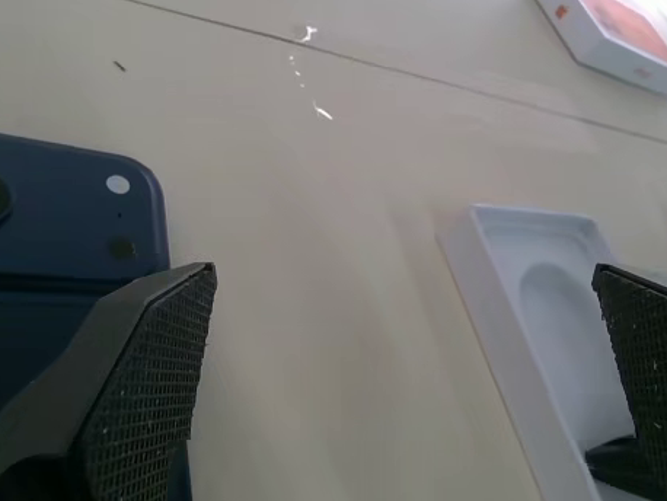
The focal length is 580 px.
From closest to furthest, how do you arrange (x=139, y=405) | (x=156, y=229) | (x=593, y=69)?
1. (x=139, y=405)
2. (x=156, y=229)
3. (x=593, y=69)

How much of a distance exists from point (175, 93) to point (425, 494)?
0.148m

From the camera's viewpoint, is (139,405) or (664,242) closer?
(139,405)

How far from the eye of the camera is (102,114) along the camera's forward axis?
17.3 cm

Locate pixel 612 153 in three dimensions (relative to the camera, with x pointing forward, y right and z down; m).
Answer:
(0.375, 0.187, -0.065)

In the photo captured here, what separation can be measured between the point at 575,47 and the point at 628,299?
39.5cm

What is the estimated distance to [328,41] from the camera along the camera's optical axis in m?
0.259

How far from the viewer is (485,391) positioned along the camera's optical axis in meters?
0.199

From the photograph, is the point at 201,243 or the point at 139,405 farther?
the point at 201,243

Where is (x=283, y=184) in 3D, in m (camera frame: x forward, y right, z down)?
(0.197, -0.017, -0.023)

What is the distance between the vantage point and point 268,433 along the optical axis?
0.488 ft

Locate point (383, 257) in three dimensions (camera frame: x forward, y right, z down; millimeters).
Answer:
(206, 18, 2)

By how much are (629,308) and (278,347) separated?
3.86 inches

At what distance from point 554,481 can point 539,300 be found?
0.078 m

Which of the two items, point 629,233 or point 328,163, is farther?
point 629,233

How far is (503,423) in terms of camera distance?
19.6 centimetres

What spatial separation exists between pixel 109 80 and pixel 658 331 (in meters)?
0.167

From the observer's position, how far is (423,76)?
11.37 inches

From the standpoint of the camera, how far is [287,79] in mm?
229

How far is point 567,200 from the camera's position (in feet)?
0.995

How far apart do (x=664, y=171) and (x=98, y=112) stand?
0.400 meters

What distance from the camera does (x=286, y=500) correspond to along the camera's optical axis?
0.142 metres

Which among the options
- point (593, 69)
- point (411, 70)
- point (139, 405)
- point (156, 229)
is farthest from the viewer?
point (593, 69)
